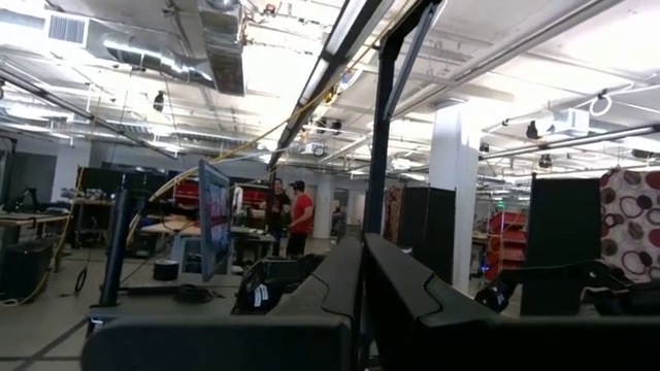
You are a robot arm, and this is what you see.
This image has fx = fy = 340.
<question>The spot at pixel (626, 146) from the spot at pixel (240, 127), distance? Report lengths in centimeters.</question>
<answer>Straight line: 599.2 centimeters.</answer>
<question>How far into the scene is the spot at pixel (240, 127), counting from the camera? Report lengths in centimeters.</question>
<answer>Maybe 573.7 centimeters.</answer>
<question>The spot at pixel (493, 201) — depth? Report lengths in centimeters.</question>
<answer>That's 584.3 centimeters.</answer>
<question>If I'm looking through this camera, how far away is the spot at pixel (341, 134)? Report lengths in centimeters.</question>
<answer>585.6 centimeters from the camera.</answer>
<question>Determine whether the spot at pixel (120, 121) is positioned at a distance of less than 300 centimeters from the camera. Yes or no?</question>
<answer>no</answer>
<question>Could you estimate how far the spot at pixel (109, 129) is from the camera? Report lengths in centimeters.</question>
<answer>Maybe 535.6 centimeters.</answer>
